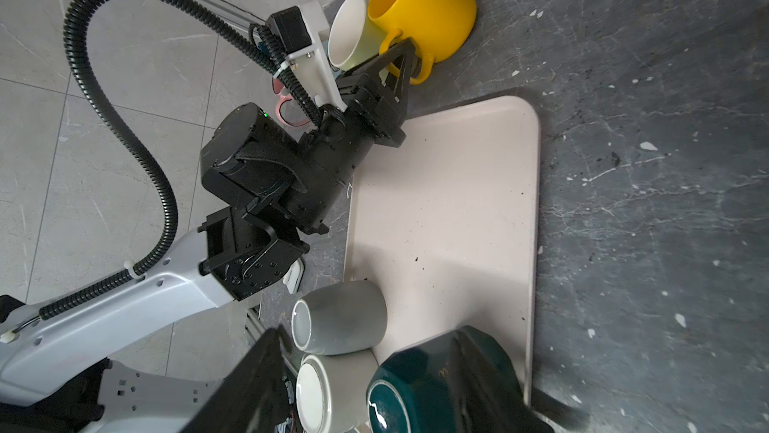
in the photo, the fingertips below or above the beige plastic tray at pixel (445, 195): Below.
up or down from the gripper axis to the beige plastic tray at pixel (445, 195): Down.
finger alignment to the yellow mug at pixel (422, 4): Right by 6 centimetres; up by 10 centimetres.
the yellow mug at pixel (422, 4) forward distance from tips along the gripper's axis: 26 centimetres.
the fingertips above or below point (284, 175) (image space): Below.
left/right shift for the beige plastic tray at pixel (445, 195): Right by 9 centimetres.
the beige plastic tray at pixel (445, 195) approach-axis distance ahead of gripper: 22 centimetres.
